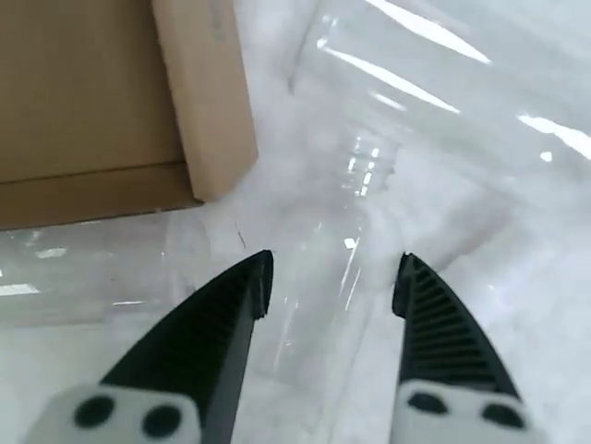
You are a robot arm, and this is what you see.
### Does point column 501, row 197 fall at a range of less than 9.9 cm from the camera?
No.

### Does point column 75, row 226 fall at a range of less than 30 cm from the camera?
Yes.

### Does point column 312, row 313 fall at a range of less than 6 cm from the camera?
No.

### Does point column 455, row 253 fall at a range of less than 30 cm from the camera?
Yes.

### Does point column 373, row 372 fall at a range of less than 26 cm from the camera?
Yes.

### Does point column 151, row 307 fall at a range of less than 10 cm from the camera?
No.

